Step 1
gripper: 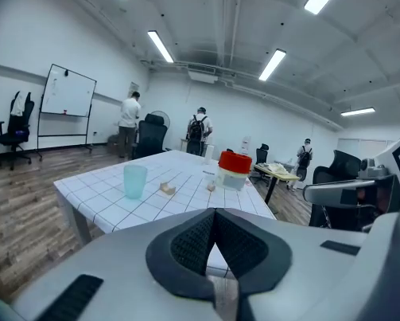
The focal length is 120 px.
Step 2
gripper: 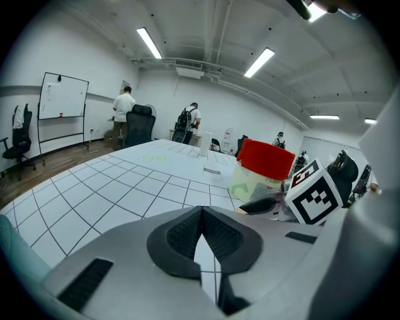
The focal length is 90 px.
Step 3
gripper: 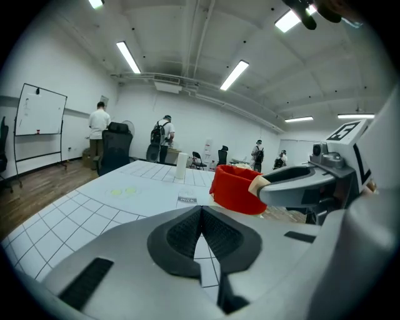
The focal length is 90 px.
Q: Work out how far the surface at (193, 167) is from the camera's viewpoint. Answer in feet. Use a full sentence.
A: Seen from the camera, the surface at (193, 167) lies at a depth of 11.1 feet.
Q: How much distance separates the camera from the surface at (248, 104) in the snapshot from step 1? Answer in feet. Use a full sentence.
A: The surface at (248, 104) in the snapshot from step 1 is at a depth of 12.2 feet.
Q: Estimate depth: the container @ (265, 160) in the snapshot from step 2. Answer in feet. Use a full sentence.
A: The depth at the container @ (265, 160) in the snapshot from step 2 is 0.7 feet.
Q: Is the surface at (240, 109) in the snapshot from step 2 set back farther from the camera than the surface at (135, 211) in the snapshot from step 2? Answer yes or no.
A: yes
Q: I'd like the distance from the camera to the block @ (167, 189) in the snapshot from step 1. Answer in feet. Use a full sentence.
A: The z-distance from the camera to the block @ (167, 189) in the snapshot from step 1 is 1.5 feet.
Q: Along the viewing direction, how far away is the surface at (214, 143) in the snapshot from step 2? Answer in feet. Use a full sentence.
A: The surface at (214, 143) in the snapshot from step 2 appears at a camera distance of 11.0 feet.
